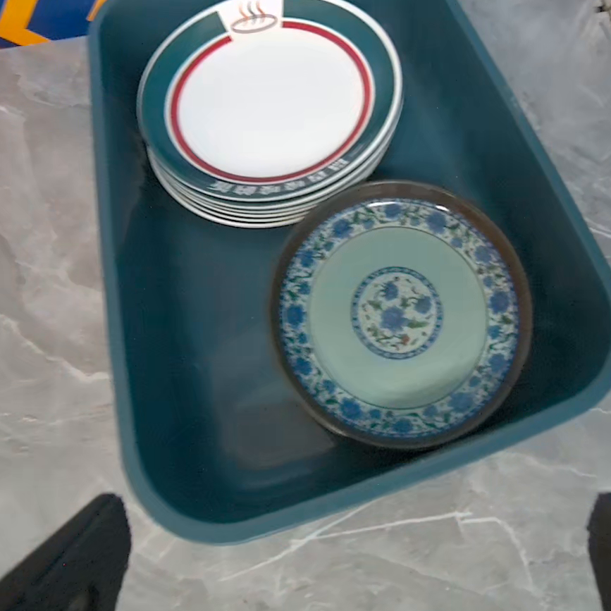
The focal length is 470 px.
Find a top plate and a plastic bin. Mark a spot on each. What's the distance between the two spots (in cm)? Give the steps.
Top plate: at (270, 82), depth ≈ 35.5 cm
Plastic bin: at (238, 469), depth ≈ 26.7 cm
Offset in the image plane ≈ 23.2 cm
Depth offset = 35.5 - 26.7 = 8.8 cm
Straight-line distance = √(offset in the image plane² + depth offset²) = √(23.2² + 8.8²) = 24.8 cm
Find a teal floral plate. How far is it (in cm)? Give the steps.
Location: (402, 299)
Edge pixels: (401, 182), (401, 448)
Size in the image = 448 - 182 = 266 px
Real size ≈ 15.1 cm
Depth = focal length × real size / size in the image = 470 × 15.1 / 266 = 26.7 cm
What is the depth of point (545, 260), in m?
0.28
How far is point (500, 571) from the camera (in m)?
0.25
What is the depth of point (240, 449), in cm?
27.4
